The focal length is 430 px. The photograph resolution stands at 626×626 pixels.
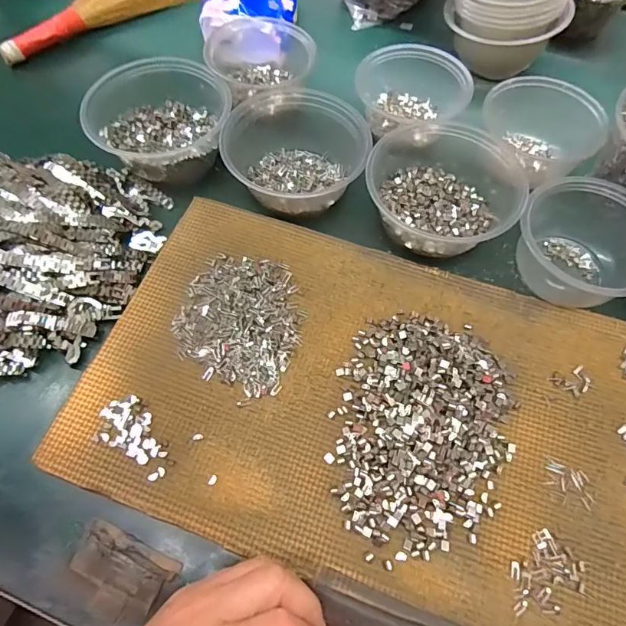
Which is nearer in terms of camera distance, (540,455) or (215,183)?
(540,455)

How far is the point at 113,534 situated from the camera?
301 mm

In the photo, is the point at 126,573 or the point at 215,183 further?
the point at 215,183

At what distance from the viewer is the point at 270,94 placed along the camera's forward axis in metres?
0.465

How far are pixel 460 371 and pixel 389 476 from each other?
0.321 feet

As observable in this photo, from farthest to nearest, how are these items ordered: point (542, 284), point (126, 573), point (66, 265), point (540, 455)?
point (542, 284) → point (66, 265) → point (540, 455) → point (126, 573)

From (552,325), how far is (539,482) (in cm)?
13.1

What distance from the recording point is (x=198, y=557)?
0.294 metres

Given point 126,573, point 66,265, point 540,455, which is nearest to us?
point 126,573

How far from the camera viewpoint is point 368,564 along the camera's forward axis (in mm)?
287

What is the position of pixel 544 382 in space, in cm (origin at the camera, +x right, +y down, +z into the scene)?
(18.4, 5.5, 34.5)

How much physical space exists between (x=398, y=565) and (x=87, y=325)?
297mm

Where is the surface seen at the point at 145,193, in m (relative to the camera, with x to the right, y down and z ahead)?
(-0.167, -0.120, 0.431)

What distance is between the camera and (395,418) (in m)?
0.323

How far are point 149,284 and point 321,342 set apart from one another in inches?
6.35

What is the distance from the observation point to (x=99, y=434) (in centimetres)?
31.8

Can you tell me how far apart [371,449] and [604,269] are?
0.269 metres

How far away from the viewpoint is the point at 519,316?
0.373 meters

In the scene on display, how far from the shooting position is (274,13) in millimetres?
515

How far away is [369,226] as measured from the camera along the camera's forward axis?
42.5cm

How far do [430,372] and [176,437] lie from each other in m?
0.198

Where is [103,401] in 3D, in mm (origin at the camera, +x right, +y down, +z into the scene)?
(-159, 67, 331)

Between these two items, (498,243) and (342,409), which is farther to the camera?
(498,243)
